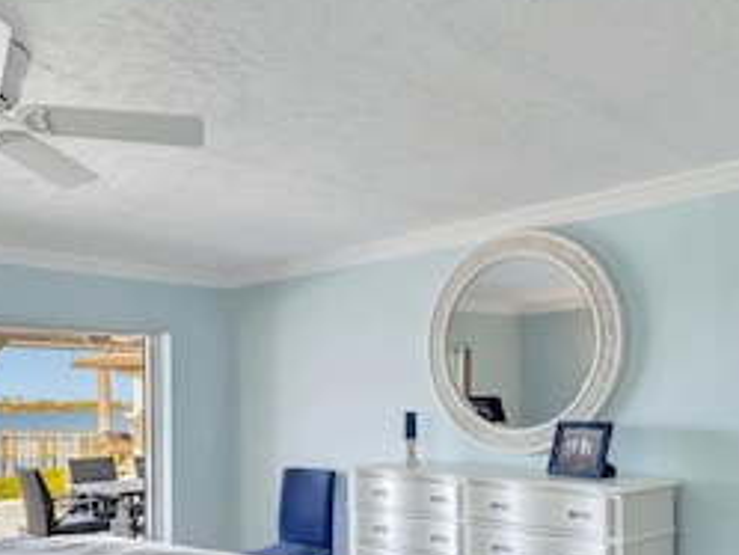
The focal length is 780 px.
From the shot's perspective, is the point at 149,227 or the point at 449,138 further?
the point at 149,227

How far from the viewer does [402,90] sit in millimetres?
2622

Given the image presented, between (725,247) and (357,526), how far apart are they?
7.33 ft

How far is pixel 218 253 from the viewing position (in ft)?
16.6

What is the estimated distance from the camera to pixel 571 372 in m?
3.92

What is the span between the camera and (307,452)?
16.9ft

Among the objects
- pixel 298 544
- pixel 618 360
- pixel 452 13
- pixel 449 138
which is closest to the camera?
pixel 452 13

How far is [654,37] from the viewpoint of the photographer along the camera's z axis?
2342 millimetres

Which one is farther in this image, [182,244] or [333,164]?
[182,244]

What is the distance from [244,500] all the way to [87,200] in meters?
2.78

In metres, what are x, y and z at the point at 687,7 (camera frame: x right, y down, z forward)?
(0.80, -0.66, 2.19)

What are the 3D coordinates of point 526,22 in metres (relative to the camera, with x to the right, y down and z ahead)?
(0.40, -0.65, 2.22)

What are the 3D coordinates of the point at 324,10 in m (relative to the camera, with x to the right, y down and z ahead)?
(-0.13, -0.66, 2.11)

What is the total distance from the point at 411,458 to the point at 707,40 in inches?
101

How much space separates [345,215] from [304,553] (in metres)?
1.99

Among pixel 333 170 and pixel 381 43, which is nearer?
pixel 381 43

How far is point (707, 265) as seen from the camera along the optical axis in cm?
361

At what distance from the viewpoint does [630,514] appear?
3210mm

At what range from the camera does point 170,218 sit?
4.12 meters

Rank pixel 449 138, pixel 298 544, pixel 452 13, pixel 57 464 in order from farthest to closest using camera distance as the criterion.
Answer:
1. pixel 57 464
2. pixel 298 544
3. pixel 449 138
4. pixel 452 13

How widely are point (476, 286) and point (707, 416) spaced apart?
1.37 meters

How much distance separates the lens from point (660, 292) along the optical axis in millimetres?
3737

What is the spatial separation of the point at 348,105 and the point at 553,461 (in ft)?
6.61
